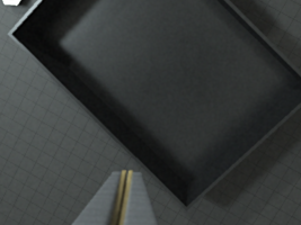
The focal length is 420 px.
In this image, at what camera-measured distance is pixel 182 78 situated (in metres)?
0.483

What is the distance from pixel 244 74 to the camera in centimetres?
47.5

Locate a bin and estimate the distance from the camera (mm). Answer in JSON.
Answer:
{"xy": [160, 58], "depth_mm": 481}

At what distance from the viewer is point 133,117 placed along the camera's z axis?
49.9cm

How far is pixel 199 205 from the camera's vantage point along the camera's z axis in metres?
0.515

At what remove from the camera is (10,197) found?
0.539m

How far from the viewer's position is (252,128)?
1.554 feet

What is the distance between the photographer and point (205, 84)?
0.482 m
